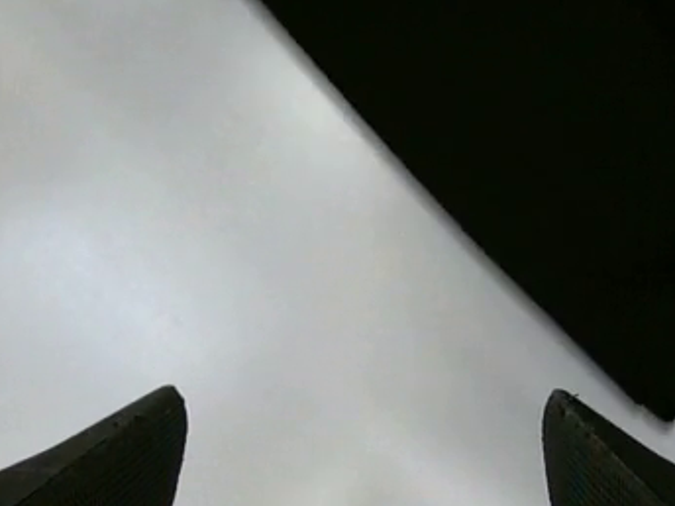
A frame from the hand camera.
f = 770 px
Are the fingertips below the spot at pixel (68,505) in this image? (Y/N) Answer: N
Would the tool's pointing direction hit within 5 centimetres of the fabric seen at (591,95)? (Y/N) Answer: N
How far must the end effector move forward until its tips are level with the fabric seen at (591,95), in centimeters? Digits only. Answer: 19.5
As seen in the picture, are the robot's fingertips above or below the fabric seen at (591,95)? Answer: below
